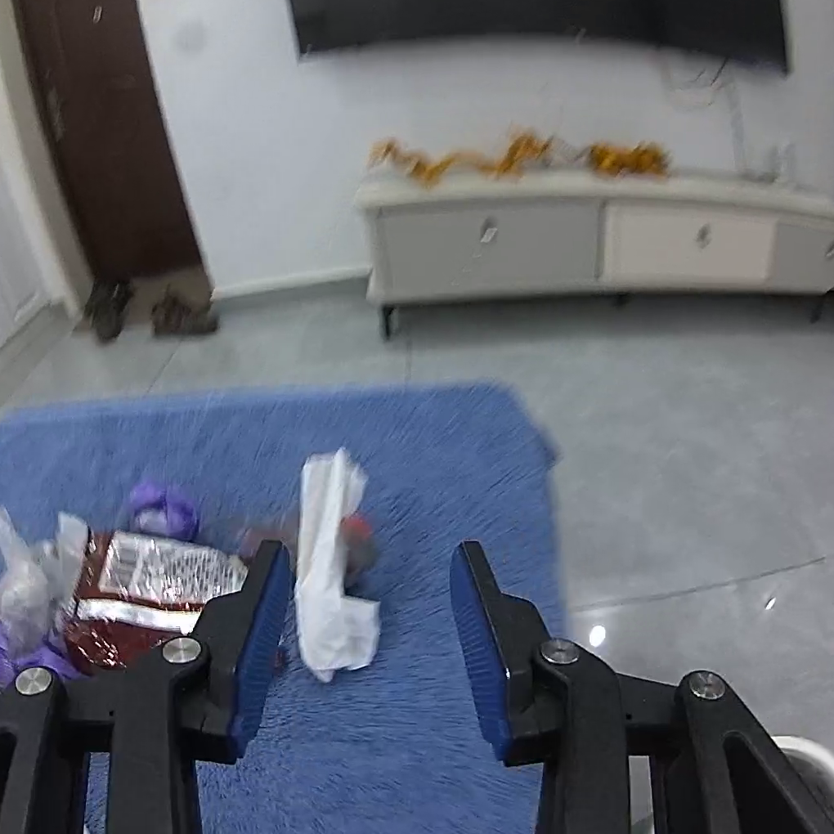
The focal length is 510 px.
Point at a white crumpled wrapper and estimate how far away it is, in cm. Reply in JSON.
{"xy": [330, 590], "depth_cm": 23.2}
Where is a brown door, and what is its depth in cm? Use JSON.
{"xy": [105, 100], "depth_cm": 172.5}
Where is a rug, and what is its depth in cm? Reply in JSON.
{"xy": [359, 811], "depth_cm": 17.4}
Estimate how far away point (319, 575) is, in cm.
23.5
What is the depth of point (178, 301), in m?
1.635
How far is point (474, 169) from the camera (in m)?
1.241
